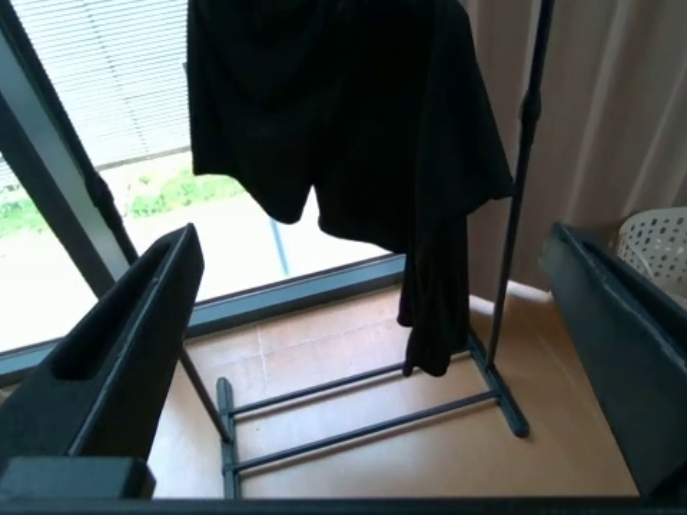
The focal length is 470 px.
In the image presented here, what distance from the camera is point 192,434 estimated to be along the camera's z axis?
135.2cm

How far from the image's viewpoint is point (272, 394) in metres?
1.404

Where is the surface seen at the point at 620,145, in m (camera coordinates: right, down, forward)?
(0.679, -0.276, 1.136)

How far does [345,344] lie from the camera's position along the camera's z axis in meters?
1.525

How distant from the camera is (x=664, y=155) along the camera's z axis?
1195mm

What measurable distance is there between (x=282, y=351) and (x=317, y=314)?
192 millimetres

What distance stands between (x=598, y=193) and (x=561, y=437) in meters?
0.645

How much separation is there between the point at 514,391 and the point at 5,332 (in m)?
1.639

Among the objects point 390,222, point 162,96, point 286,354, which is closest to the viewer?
point 390,222

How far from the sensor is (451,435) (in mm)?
1231

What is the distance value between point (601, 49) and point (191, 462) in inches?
56.31

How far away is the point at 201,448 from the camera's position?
4.318ft

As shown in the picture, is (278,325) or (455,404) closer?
(455,404)

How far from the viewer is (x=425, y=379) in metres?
1.382

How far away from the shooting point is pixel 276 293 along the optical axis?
163.2cm

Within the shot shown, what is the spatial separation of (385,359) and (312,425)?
307 mm

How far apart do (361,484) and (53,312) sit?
115.1cm

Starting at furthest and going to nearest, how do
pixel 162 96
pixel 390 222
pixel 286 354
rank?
pixel 286 354
pixel 162 96
pixel 390 222

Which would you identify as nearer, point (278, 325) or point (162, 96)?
point (162, 96)

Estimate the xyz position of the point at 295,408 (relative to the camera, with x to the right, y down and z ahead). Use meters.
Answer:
(-0.141, 0.442, 1.356)

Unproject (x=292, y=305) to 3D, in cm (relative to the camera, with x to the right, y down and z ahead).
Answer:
(-17.8, 16.7, 162.6)

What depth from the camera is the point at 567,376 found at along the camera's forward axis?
1.321 meters

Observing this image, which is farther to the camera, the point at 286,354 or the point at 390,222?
the point at 286,354
